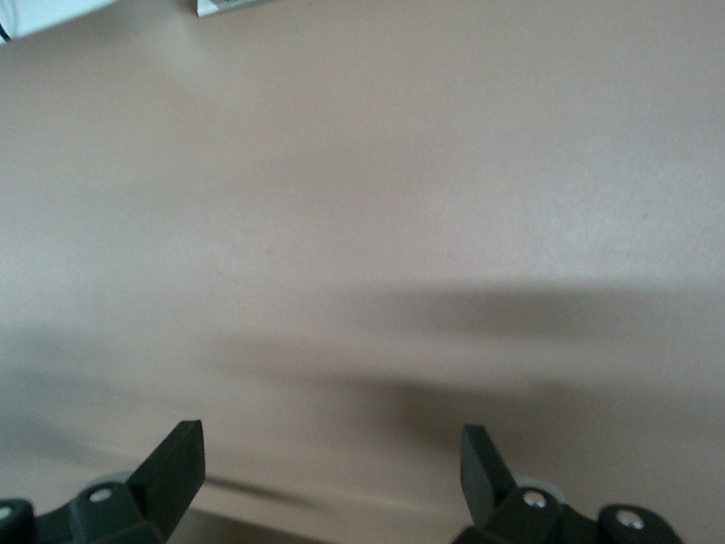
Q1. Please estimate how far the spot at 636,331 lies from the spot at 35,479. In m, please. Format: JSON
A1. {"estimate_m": 0.557}

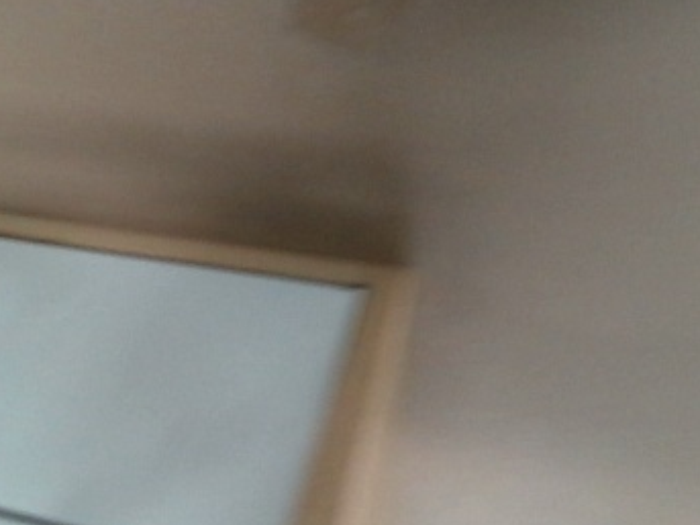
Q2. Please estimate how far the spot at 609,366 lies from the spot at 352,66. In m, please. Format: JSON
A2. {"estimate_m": 0.122}

